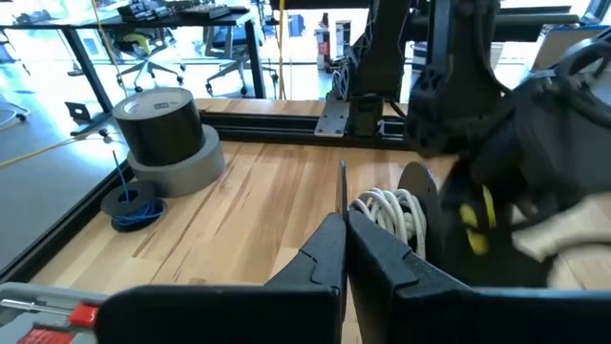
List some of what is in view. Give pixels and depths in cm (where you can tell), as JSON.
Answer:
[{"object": "thin strand", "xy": [343, 186]}, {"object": "small dark-blue coil", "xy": [129, 204], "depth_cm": 40.4}]

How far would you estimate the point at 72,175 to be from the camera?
6.246 feet

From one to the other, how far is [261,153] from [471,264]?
0.41 meters

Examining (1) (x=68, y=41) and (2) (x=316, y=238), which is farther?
(1) (x=68, y=41)

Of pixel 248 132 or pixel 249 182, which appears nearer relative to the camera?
pixel 249 182

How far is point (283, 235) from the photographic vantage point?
1.286ft

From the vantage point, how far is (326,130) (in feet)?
1.79

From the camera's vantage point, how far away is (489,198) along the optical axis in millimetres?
205

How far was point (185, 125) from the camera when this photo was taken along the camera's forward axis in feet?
1.41

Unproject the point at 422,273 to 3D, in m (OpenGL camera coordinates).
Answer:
(0.023, -0.020, -0.061)

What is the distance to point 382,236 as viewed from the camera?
0.08 metres

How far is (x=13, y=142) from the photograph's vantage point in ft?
7.75

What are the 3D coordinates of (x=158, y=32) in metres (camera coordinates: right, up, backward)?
(-1.491, 1.417, -3.046)

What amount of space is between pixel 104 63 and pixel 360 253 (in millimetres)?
3857

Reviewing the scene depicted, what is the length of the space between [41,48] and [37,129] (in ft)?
5.23

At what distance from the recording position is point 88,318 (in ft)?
0.94

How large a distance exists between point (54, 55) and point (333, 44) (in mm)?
3154

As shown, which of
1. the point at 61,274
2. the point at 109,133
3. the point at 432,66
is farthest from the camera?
the point at 109,133
